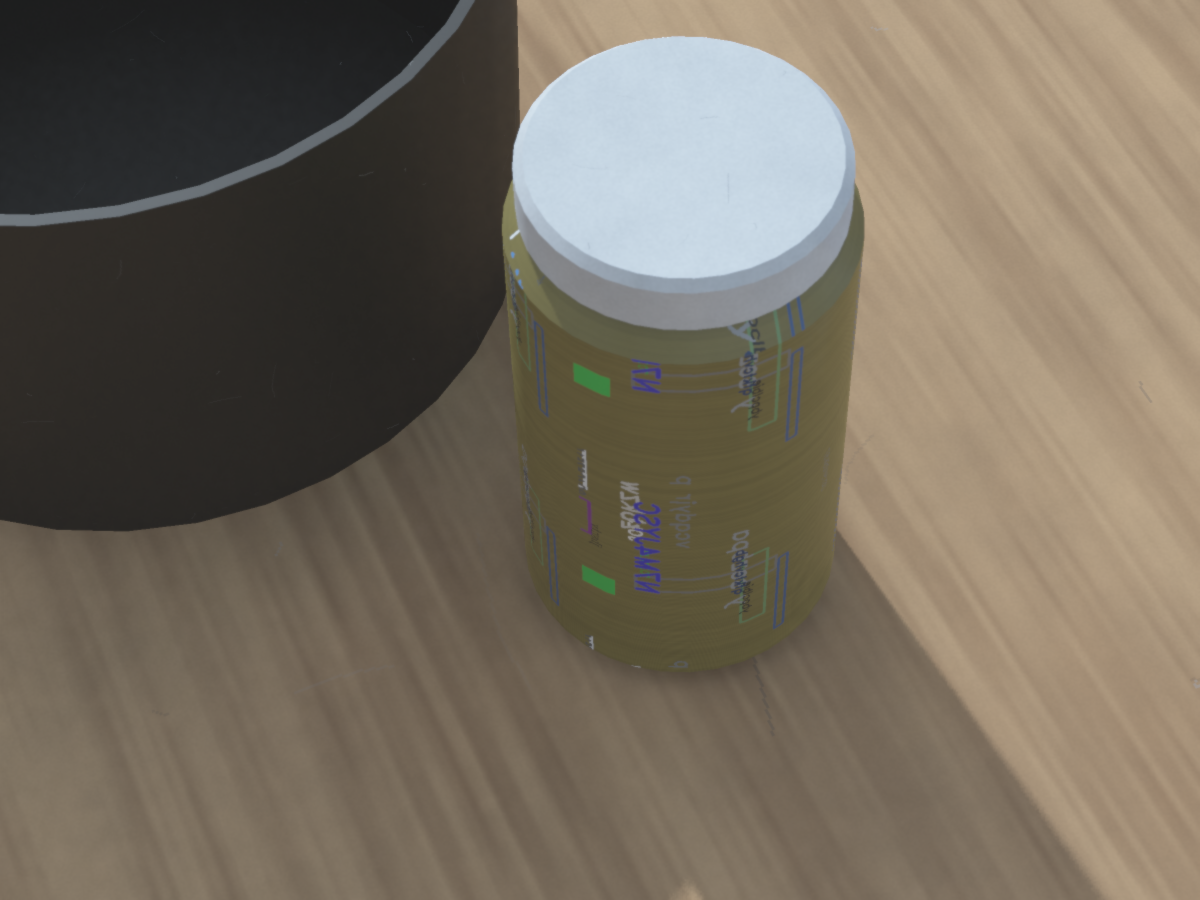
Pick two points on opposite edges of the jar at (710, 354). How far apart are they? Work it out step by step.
Physical size ≈ 6.9 cm
Edges: (511, 354), (852, 354)
Size in pixels = 852 − 511 = 341 px
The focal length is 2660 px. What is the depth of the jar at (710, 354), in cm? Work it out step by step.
Depth = focal length × physical size ÷ size in pixels = 2660 × 6.9 ÷ 341 = 53.8 cm
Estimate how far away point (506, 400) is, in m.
0.653
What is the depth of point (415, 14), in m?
0.720
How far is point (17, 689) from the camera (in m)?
0.608
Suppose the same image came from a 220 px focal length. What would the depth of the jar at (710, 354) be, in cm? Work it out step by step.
Depth = focal length × physical size ÷ size in pixels = 220 × 6.9 ÷ 341 = 4.5 cm
